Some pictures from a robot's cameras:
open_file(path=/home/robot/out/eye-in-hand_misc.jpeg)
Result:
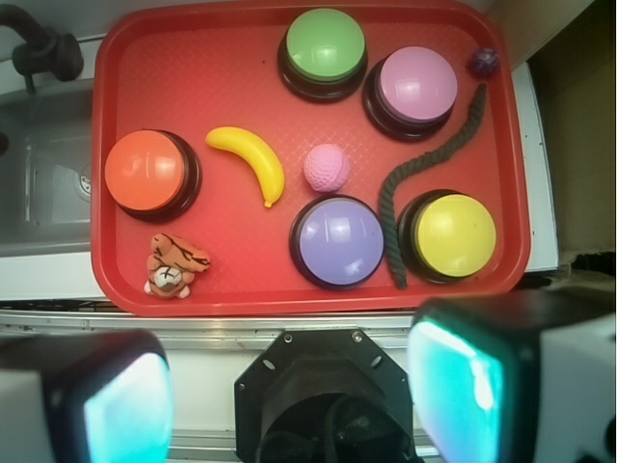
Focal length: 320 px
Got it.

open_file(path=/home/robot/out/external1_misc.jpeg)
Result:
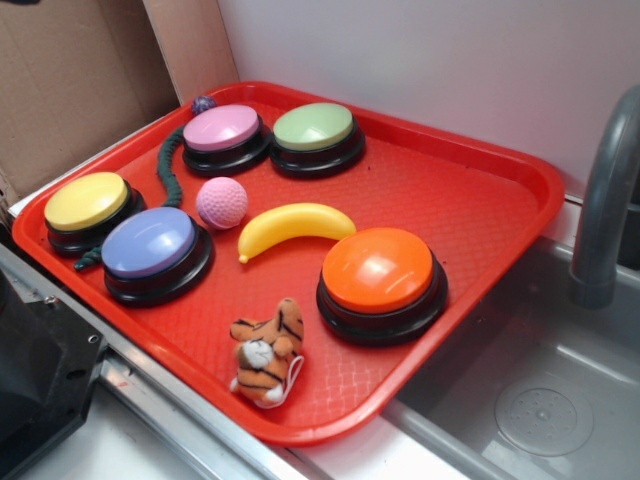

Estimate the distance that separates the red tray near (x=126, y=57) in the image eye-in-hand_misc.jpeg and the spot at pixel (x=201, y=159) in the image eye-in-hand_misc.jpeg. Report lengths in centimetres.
13.8
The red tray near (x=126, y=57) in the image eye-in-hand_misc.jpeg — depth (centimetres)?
31.2
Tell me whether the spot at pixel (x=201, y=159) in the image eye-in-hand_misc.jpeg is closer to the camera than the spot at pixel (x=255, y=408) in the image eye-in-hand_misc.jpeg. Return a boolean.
False
